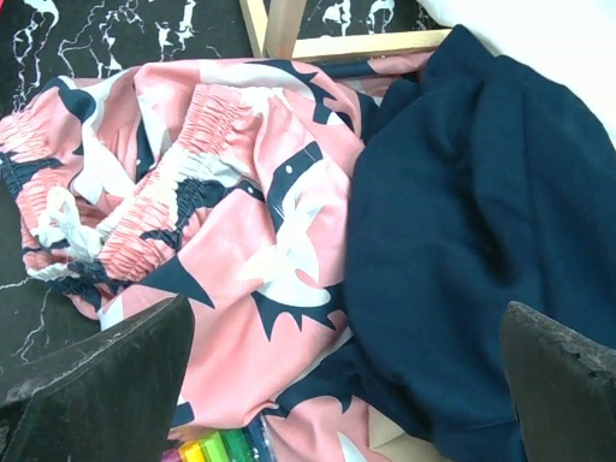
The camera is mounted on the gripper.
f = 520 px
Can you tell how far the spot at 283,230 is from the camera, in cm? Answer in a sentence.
Relative to the camera, the spot at 283,230 sits at a depth of 29.9cm.
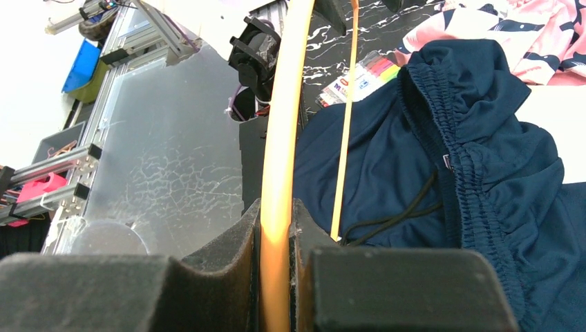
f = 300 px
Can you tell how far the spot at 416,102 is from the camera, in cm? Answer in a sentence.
Relative to the camera, the spot at 416,102 sits at a depth of 36.9cm.
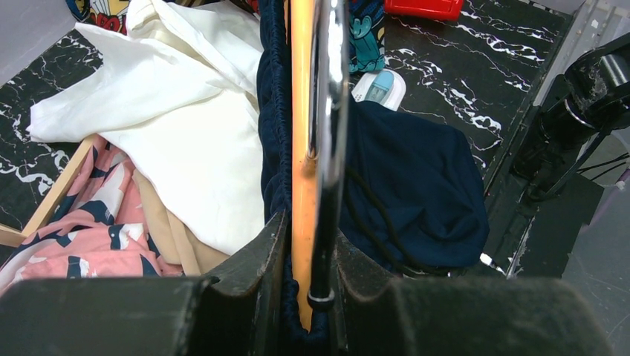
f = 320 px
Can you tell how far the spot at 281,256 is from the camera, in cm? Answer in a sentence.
Relative to the camera, the spot at 281,256 sits at a depth of 10.2cm.
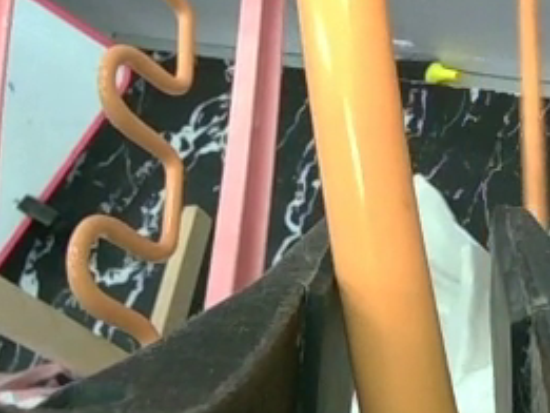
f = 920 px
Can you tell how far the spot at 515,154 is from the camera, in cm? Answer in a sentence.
Relative to the camera, the spot at 515,154 sits at a depth of 62.7cm.
